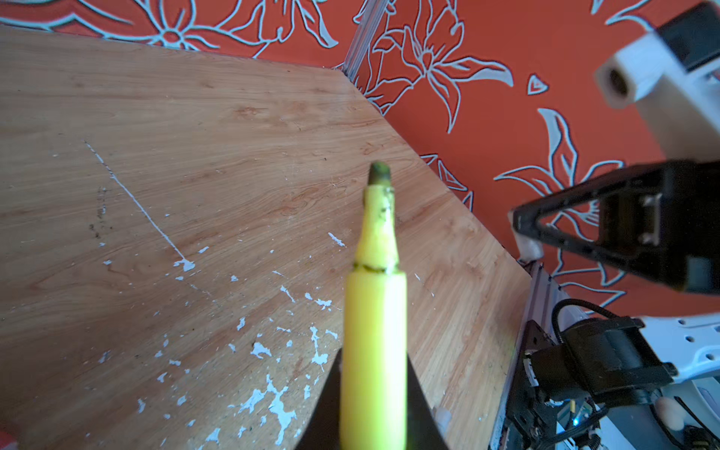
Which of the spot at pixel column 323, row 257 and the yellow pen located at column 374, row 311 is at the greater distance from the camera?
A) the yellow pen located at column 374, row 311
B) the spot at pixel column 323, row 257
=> B)
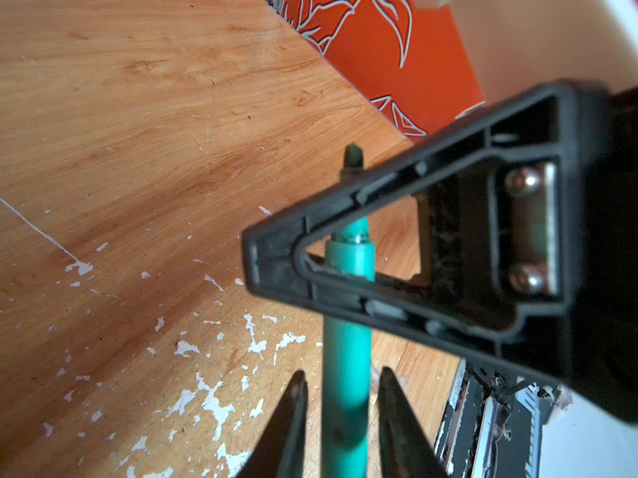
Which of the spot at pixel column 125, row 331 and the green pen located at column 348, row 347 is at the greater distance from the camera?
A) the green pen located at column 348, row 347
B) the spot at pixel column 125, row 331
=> B)
